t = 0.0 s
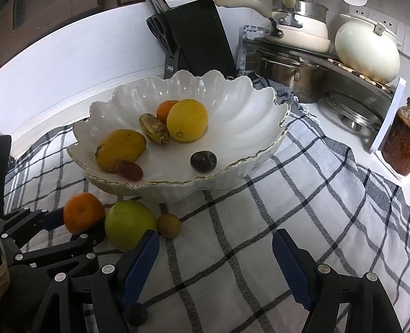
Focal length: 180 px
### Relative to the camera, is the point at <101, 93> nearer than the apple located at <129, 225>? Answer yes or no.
no

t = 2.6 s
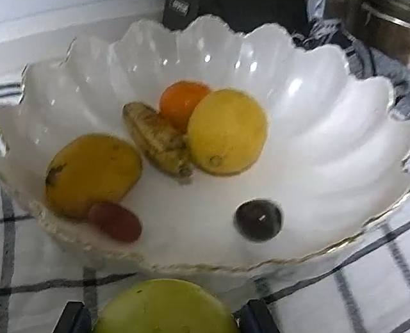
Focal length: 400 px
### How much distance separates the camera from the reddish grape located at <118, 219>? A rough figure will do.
0.22 meters

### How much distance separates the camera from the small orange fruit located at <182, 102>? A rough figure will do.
0.30 meters

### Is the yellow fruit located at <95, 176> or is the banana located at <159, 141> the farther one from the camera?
the banana

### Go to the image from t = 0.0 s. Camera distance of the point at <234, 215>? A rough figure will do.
0.18 meters

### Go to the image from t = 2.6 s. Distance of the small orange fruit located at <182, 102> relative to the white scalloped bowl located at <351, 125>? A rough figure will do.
0.13 meters

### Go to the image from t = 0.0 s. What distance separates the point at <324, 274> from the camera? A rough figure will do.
0.06 meters

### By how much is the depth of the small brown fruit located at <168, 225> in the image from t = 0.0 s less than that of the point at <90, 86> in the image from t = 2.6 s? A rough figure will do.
0.17 meters

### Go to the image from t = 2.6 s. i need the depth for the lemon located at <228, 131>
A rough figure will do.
0.26 meters

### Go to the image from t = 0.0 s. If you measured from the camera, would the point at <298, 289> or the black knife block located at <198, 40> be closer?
the point at <298, 289>

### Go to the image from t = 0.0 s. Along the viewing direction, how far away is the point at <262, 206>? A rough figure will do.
0.19 meters

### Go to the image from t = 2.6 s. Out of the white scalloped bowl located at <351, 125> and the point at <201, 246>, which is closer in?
the point at <201, 246>

